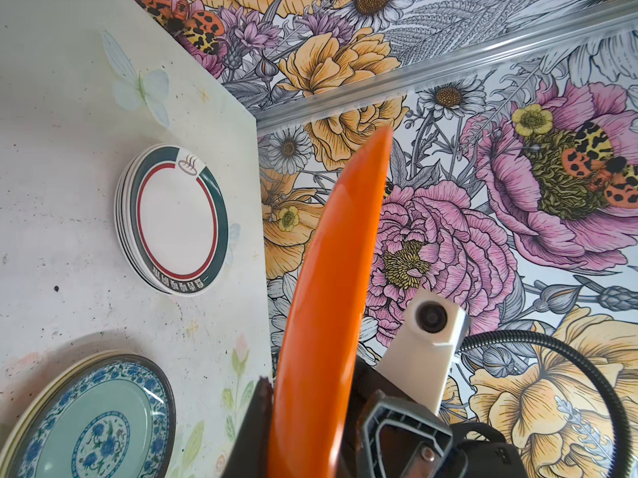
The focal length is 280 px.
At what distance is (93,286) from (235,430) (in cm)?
34.1

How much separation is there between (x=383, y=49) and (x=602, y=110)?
1.291ft

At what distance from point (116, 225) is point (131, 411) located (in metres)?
0.180

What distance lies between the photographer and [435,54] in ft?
1.968

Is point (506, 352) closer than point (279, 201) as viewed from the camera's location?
Yes

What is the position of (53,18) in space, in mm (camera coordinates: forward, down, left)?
(248, -205, 263)

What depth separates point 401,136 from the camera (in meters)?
0.649

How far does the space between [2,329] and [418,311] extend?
321mm

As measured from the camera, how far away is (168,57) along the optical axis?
401mm

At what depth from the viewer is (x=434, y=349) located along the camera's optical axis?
0.709 feet

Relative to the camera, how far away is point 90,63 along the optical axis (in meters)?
0.281

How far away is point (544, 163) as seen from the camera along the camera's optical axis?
58.3 centimetres

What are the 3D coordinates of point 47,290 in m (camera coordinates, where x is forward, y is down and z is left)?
(0.224, 0.043, 0.239)

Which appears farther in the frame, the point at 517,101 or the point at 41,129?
the point at 517,101

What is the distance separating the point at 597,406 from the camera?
55.5 centimetres

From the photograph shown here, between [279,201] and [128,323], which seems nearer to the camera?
[128,323]

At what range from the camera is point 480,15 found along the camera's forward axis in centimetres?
51.6

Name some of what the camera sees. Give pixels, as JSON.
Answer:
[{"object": "plate", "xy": [328, 317]}]
